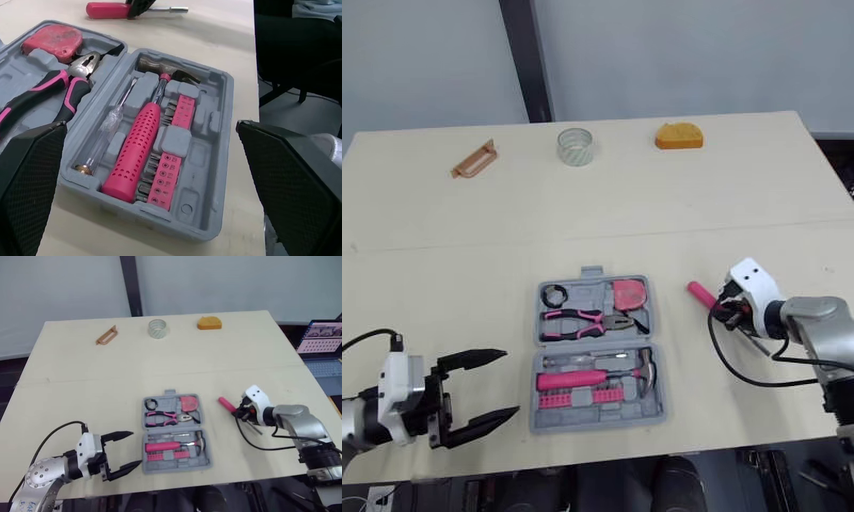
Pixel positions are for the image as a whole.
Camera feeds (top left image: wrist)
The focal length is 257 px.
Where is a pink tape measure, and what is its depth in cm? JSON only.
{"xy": [52, 43], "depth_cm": 29.4}
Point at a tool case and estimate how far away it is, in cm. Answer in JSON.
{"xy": [193, 202], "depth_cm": 18.7}
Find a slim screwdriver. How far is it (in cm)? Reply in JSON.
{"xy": [111, 123], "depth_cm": 22.6}
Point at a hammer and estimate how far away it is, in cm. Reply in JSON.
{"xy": [140, 147], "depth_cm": 20.7}
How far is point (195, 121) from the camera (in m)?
0.240
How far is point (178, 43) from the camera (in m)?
0.373
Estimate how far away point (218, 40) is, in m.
0.395
